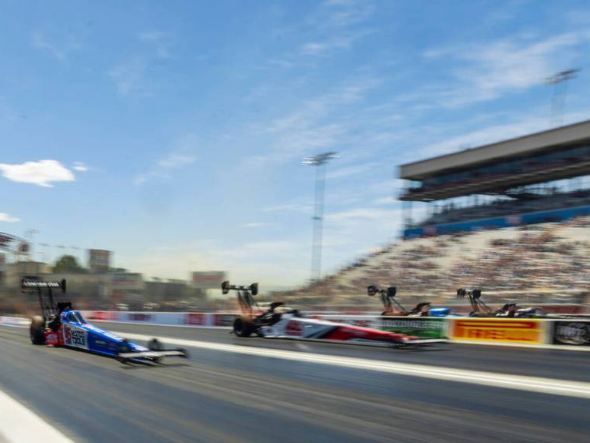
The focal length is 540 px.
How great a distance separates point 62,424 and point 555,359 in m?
9.44

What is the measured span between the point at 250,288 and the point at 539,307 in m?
11.8

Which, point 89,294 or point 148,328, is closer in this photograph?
point 148,328

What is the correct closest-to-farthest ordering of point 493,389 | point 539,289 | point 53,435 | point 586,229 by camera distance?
point 53,435, point 493,389, point 539,289, point 586,229

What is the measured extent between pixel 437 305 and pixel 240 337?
10307 millimetres

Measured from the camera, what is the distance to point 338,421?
18.0 ft

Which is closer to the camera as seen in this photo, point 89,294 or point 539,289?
point 539,289

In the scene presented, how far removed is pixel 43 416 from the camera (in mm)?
5905

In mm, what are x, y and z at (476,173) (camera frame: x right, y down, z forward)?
(14703, -3858, 43416)

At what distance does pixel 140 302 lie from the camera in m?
42.0

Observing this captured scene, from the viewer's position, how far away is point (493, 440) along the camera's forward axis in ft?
15.6

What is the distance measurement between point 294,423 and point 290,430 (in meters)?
0.28

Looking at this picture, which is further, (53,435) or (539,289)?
(539,289)

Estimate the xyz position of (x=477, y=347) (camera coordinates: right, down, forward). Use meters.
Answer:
(4.70, 3.26, 13.83)

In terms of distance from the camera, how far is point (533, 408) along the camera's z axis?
19.6 feet

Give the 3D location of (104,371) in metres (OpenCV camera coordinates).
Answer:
(-3.21, 2.53, 9.08)

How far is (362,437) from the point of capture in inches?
193

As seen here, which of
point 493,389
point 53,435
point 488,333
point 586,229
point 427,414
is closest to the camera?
point 53,435

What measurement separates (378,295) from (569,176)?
18025 mm

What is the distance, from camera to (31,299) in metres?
16.2

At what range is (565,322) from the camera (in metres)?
14.5

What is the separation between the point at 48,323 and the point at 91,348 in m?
2.83

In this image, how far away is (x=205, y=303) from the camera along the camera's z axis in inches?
1218
